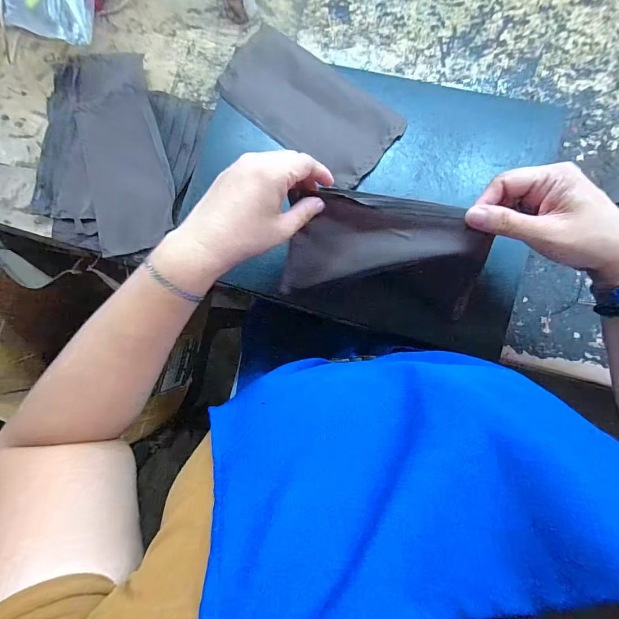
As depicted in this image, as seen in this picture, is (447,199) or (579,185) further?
(447,199)

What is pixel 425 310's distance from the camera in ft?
1.238

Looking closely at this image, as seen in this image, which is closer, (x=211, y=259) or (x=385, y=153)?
(x=211, y=259)

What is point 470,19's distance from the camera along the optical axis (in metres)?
0.429

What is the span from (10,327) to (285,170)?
0.825m

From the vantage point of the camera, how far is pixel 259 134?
425mm

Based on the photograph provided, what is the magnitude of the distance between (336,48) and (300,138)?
0.489 feet

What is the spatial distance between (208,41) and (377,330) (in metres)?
0.467

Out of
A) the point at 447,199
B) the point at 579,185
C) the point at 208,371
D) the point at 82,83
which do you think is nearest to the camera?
the point at 579,185

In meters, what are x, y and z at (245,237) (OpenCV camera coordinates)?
(-0.050, -0.056, 0.262)

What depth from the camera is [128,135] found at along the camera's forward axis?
45.6 cm

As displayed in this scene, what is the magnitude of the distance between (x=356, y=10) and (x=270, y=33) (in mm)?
123

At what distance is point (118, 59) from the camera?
466 millimetres

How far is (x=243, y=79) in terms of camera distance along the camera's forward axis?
0.429m

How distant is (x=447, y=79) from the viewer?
425 mm

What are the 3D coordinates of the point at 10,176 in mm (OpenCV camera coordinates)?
(-433, -192, 490)

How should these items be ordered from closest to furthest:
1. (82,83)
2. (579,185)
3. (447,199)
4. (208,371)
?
(579,185) < (447,199) < (82,83) < (208,371)

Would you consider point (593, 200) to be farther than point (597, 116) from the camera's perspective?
No

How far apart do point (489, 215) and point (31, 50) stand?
27.31 inches

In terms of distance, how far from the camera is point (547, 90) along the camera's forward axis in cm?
40.6

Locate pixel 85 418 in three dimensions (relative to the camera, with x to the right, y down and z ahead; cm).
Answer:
(-17.1, 8.3, 25.8)

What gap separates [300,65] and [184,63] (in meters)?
0.180

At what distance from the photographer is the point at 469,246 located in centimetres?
29.2
